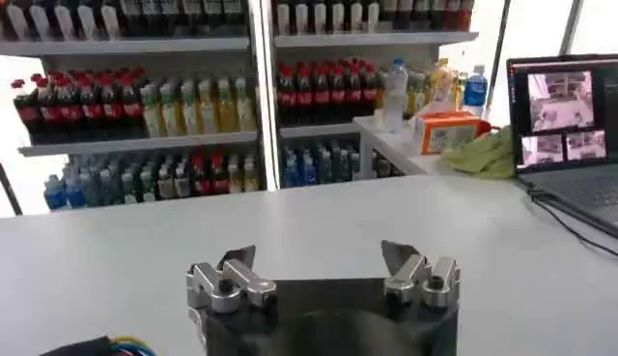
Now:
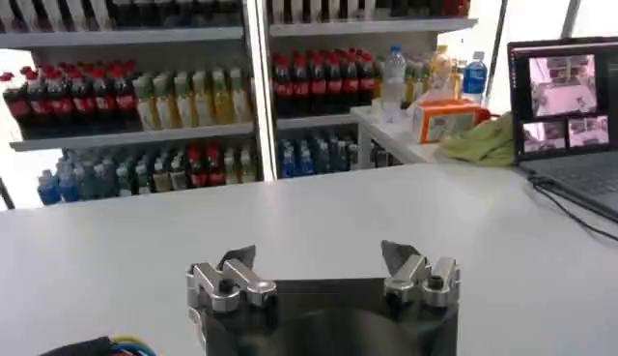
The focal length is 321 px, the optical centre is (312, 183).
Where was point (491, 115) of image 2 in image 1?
[491, 128]
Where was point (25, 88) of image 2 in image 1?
[35, 95]
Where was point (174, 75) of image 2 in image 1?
[180, 84]
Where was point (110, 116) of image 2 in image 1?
[117, 123]
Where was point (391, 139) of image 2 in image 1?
[393, 149]
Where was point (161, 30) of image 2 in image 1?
[168, 40]
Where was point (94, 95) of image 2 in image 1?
[102, 102]
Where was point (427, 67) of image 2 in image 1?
[428, 78]
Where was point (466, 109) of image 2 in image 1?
[467, 122]
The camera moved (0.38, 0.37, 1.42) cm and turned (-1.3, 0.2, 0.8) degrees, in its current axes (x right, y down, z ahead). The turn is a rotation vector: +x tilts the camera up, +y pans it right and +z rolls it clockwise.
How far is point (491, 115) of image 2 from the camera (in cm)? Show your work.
In image 1: (491, 128)
Lens distortion: small
Without the rotation = (491, 128) rotated by (1.3, -0.2, -0.8) degrees = (489, 118)
Parallax in y = 118 - 115 = 3 px, too small to triangulate
Depth by eye ≈ 88.3 cm
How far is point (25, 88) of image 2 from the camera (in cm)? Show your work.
In image 1: (35, 95)
Lens distortion: small
Without the rotation = (35, 95) rotated by (1.3, -0.2, -0.8) degrees = (30, 91)
Parallax in x = 30 - 25 = 5 px, too small to triangulate
Depth by eye ≈ 114.9 cm
